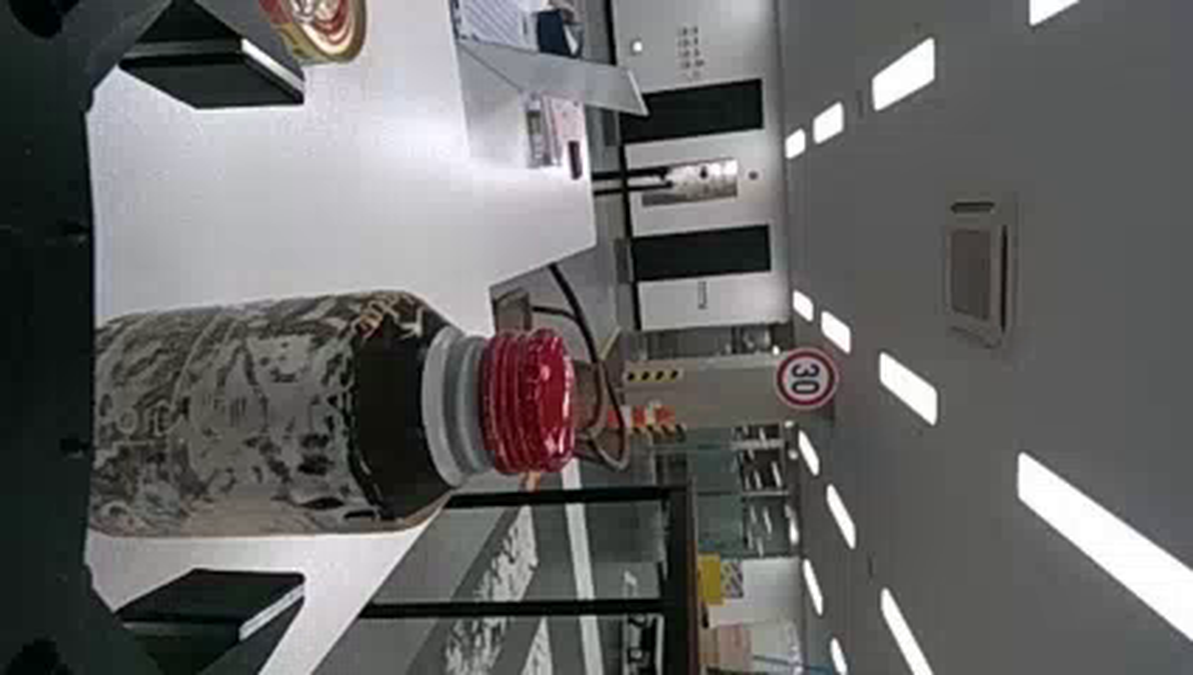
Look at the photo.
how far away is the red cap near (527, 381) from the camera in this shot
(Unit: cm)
approx. 15.5 cm

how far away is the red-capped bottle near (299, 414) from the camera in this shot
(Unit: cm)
approx. 14.2 cm

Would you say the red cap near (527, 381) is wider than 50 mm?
no

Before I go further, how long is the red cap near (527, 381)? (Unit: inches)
approx. 1.4 in

